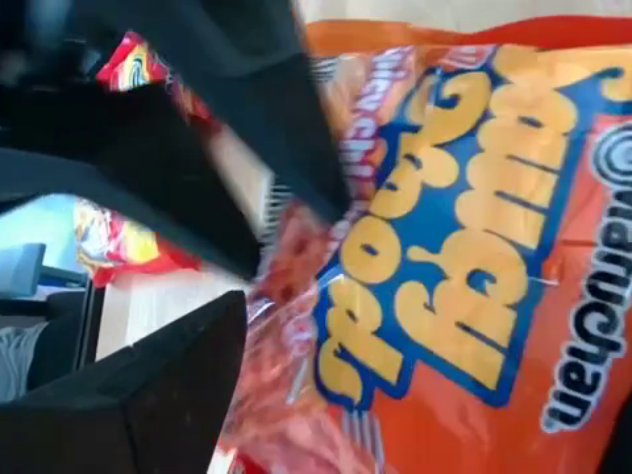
What is the distance between the camera and the orange Maruchan packet at column 506, row 250?
6.9 cm
How far back from point column 553, row 379 is point column 171, row 271 along the optical axis?
17.1 cm
Camera-to-point column 341, row 299 range?
8.5 cm
Okay, point column 163, row 196 versus point column 387, row 206: which one's closer to the camera?
point column 387, row 206
